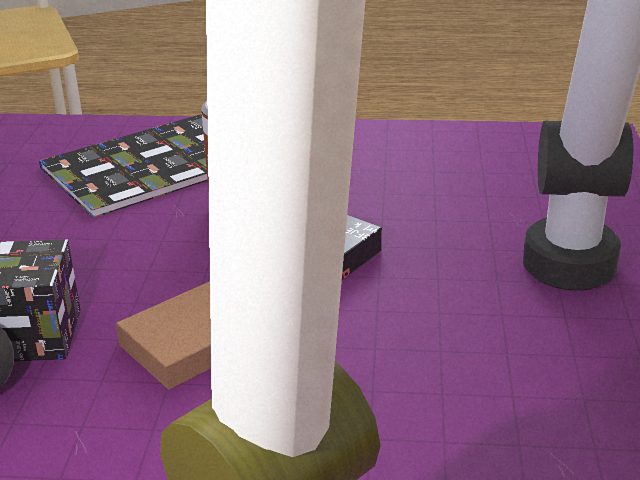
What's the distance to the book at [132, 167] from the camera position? 43.1 inches
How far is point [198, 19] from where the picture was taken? 152.7 inches
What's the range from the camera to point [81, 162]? 43.6 inches
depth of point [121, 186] 41.5 inches
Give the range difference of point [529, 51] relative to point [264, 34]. 125.4 inches
